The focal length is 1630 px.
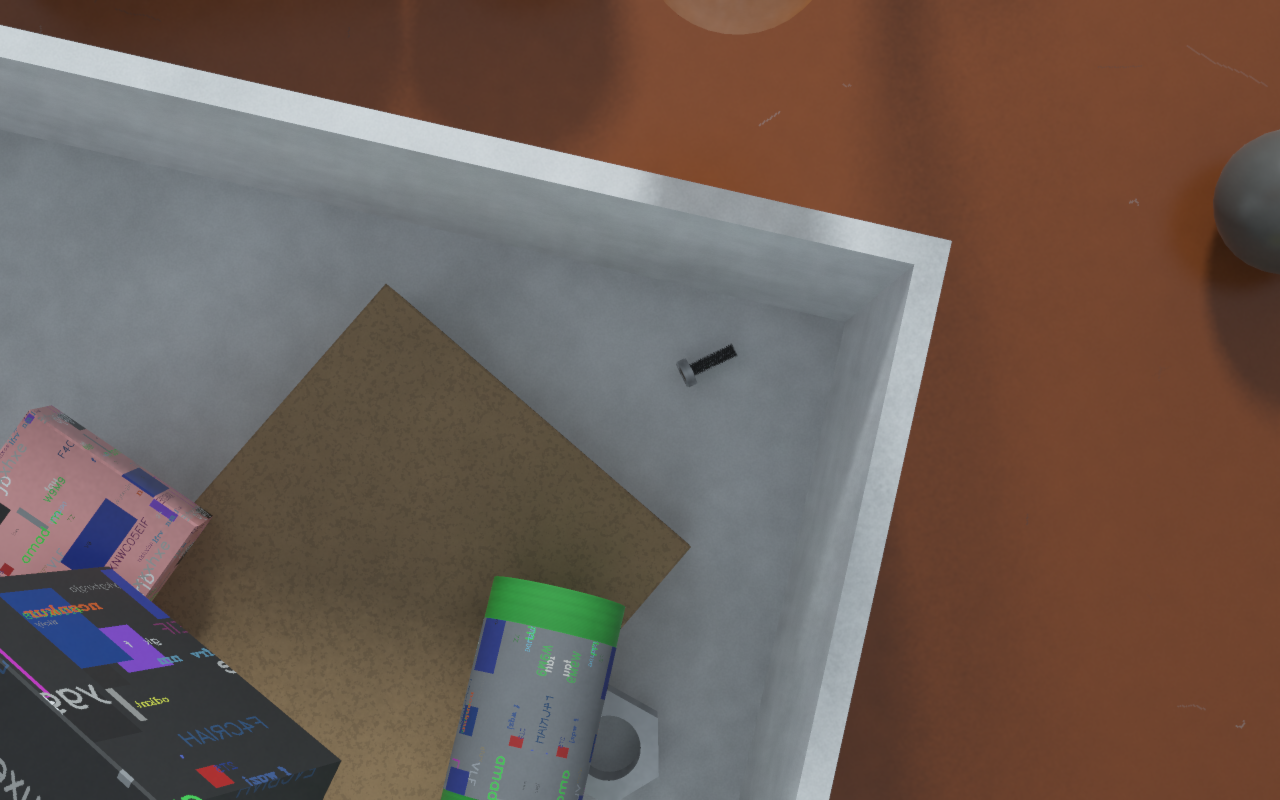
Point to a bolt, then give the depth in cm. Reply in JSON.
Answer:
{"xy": [704, 364], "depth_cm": 65.1}

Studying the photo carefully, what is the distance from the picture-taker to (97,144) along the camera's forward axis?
64.2cm

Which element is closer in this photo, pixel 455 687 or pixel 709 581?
pixel 455 687

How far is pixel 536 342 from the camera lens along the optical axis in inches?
25.96

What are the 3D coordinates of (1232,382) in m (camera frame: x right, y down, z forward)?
(0.240, -0.007, 0.661)

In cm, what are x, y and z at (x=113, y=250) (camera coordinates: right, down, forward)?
(-21.4, -6.1, 66.2)

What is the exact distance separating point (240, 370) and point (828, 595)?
0.895ft

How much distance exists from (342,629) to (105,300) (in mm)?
172

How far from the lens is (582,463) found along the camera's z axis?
612 mm

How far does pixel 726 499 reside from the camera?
656mm

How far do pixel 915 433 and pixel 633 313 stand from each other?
0.407ft

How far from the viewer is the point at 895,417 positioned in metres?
0.49

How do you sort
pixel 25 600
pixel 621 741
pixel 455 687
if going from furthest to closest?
pixel 621 741 → pixel 455 687 → pixel 25 600

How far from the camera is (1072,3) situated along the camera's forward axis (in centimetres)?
67.0

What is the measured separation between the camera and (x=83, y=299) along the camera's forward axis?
66.0cm

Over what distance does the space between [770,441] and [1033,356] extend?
4.43 inches

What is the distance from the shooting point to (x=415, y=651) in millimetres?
608
